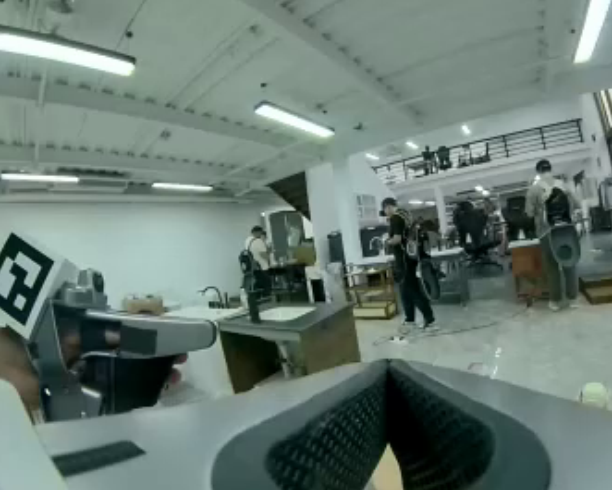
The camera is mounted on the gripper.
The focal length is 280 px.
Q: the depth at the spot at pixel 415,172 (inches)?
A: about 195.5in
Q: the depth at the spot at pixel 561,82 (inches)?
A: about 86.9in
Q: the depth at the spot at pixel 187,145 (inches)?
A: about 164.6in
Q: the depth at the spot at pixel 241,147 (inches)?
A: about 179.0in
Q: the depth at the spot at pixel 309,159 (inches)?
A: about 204.0in
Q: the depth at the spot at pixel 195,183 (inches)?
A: about 211.6in
